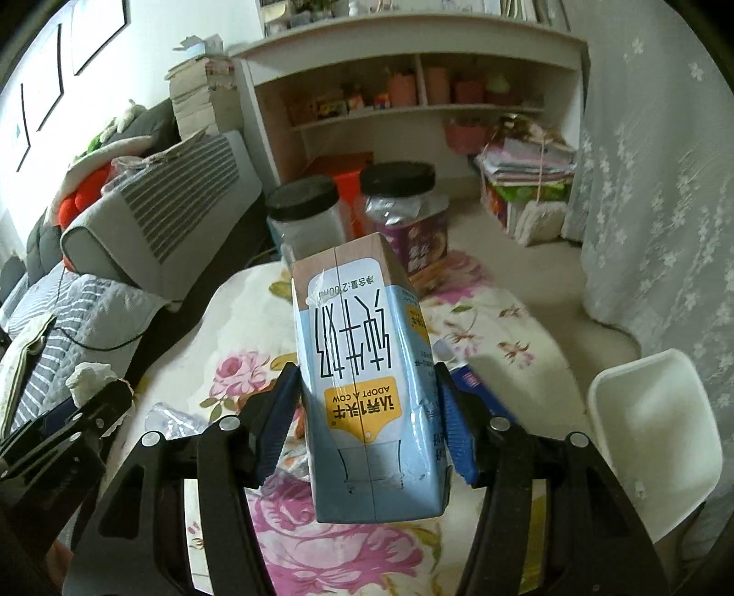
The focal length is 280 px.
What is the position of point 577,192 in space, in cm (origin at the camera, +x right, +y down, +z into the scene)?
(66.1, -33.7, 65.8)

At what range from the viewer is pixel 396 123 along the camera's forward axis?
3.170ft

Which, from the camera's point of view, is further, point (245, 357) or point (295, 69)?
point (295, 69)

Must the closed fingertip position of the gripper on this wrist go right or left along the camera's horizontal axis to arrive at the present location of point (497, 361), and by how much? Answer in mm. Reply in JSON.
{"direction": "right", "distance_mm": 142}

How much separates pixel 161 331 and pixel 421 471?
54.8 cm

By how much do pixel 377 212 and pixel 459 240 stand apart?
706 mm

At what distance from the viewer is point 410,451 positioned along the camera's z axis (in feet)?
0.28

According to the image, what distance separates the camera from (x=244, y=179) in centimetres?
89.2

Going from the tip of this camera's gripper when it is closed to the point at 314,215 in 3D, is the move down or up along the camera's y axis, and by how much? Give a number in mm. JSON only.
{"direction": "up", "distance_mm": 132}

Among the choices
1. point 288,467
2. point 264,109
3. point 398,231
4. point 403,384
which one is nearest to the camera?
point 403,384

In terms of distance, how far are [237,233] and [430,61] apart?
927 millimetres

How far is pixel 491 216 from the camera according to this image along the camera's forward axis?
1.02 m

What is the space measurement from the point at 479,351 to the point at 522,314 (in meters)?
0.09

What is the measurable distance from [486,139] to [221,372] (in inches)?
40.71

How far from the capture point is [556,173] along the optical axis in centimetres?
67.3

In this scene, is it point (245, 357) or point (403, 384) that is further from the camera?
point (245, 357)

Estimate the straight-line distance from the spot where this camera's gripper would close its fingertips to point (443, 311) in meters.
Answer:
0.24

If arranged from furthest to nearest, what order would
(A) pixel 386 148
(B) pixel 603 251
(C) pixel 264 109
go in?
(A) pixel 386 148 → (C) pixel 264 109 → (B) pixel 603 251

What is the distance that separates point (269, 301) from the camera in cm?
41.9

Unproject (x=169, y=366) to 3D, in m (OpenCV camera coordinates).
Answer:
(-0.314, 0.107, 0.362)

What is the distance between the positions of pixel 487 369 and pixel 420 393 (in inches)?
8.68

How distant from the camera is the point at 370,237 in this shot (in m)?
0.12

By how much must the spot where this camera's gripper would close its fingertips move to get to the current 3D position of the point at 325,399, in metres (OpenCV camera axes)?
(-0.017, 0.001, -0.029)

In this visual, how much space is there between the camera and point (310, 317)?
0.12 m

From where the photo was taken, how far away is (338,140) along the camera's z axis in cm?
101.2

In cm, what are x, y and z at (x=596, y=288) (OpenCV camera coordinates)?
(55.0, -2.8, 51.3)
